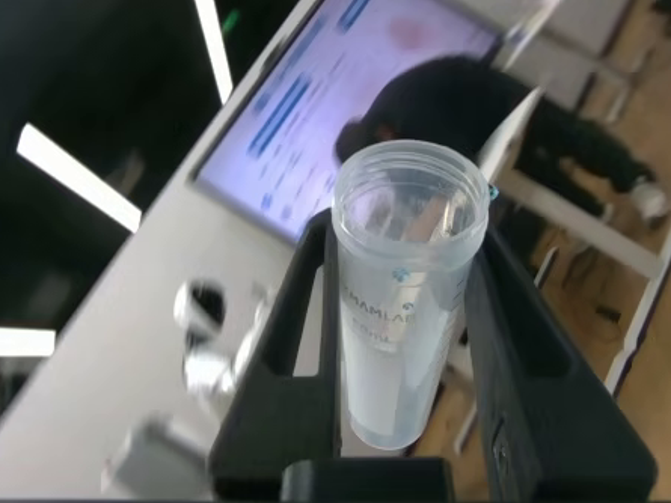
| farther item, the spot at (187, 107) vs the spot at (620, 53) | spot at (187, 107) |
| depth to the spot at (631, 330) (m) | 1.6 |
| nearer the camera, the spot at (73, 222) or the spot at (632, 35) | spot at (632, 35) |
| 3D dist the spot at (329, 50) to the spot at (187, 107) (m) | 2.3 |
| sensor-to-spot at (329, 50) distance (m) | 3.0 |
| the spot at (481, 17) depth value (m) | 3.1 |
